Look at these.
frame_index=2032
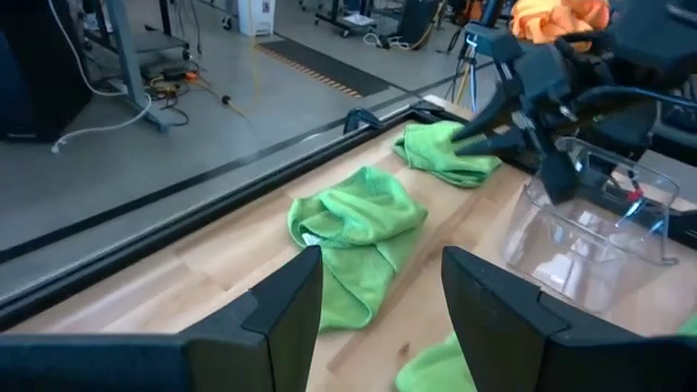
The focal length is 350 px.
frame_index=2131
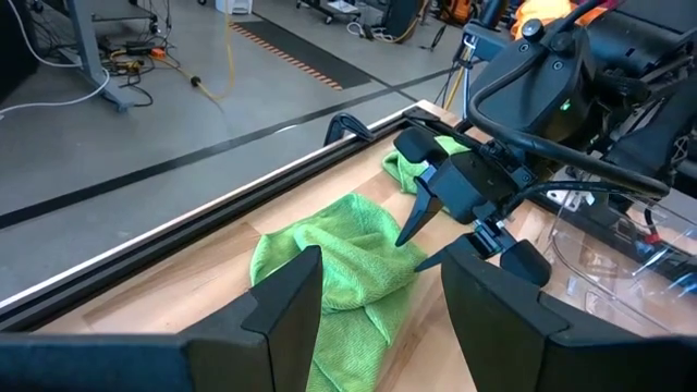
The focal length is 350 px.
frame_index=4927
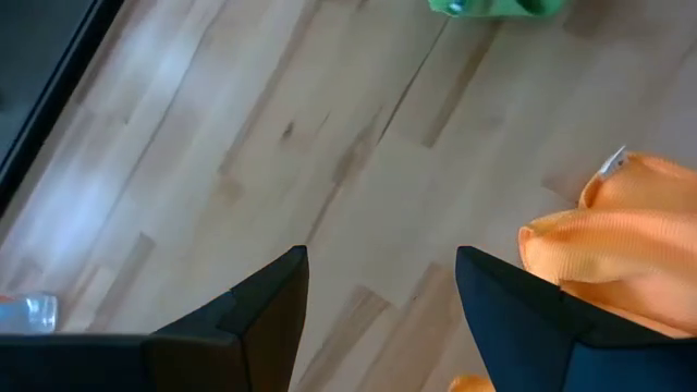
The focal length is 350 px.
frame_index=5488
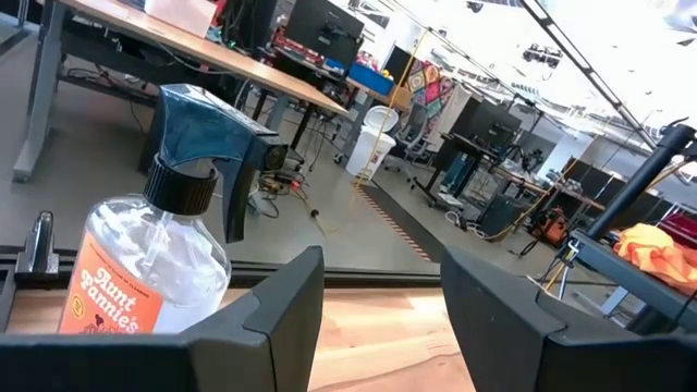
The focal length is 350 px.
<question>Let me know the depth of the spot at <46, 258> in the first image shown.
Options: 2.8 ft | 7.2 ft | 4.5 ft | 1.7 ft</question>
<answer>4.5 ft</answer>
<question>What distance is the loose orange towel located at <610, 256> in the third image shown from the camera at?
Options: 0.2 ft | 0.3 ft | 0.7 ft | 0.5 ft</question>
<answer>0.7 ft</answer>
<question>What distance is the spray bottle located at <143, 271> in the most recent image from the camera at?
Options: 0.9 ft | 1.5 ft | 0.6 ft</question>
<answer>0.6 ft</answer>
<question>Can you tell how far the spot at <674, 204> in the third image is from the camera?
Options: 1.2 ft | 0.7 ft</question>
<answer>0.7 ft</answer>
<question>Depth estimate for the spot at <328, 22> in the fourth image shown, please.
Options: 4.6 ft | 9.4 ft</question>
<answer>9.4 ft</answer>
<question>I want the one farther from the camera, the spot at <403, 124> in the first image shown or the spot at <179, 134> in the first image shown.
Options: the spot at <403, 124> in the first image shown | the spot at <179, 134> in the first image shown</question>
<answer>the spot at <179, 134> in the first image shown</answer>
